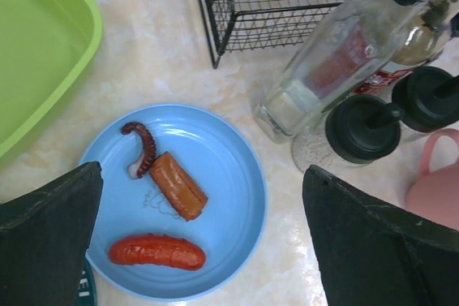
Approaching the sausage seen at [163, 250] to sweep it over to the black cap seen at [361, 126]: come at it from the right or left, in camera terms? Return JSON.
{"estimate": "left"}
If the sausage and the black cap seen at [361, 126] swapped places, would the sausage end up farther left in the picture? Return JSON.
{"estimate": "no"}
